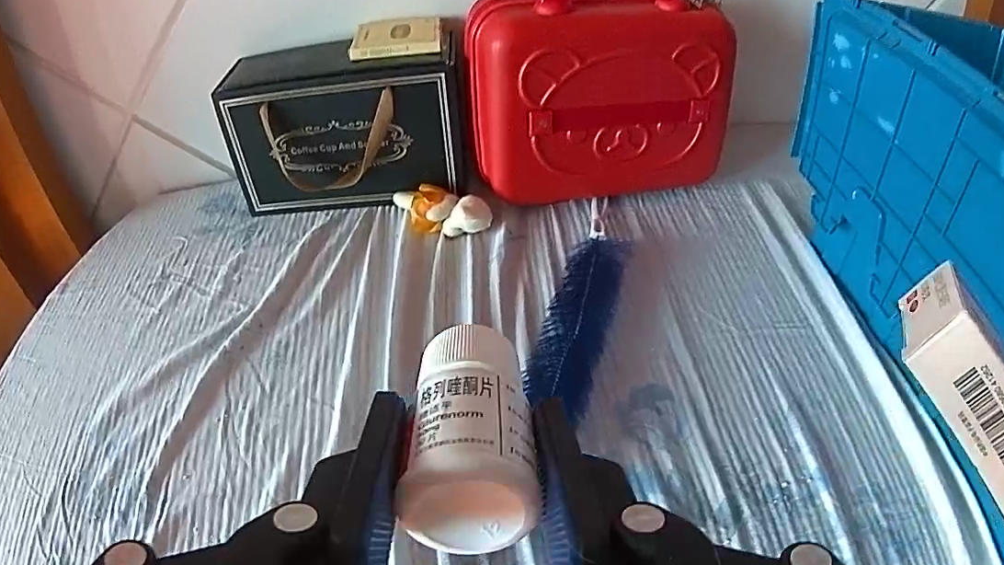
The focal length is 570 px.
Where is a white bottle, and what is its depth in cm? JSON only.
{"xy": [466, 494], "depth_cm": 9.6}
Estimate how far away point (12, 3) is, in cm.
53.0
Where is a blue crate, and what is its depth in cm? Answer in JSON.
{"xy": [911, 99], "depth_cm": 32.5}
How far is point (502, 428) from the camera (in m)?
0.105
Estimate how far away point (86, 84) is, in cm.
64.2
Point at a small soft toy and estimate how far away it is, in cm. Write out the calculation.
Location: (436, 212)
Opposite edges: (395, 204), (492, 220)
Span in the image = sqrt((492 - 395)^2 + (220 - 204)^2) = 98 px
Physical span ≈ 11.3 cm
Depth = focal length * physical span / span in the image = 570 * 11.3 / 98 = 65.7 cm
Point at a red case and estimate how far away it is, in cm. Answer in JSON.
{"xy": [594, 91], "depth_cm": 54.6}
